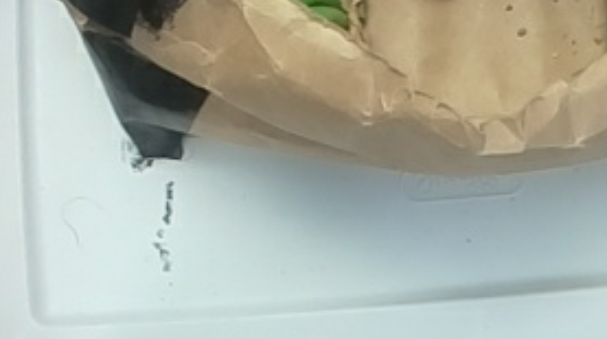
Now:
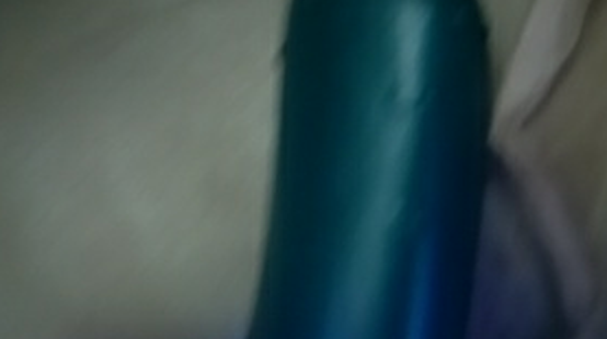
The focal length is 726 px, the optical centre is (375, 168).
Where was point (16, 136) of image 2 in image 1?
out of view
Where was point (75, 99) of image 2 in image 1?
out of view
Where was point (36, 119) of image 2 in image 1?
out of view
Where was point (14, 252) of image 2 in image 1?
out of view
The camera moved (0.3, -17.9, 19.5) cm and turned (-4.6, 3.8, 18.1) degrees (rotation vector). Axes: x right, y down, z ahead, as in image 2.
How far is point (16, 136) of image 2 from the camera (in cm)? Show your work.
Same point in image 1: out of view, so can't triangulate
Depth by eye ≈ 9.5 cm
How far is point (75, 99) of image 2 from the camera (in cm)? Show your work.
Same point in image 1: out of view, so can't triangulate
Depth by eye ≈ 9.5 cm
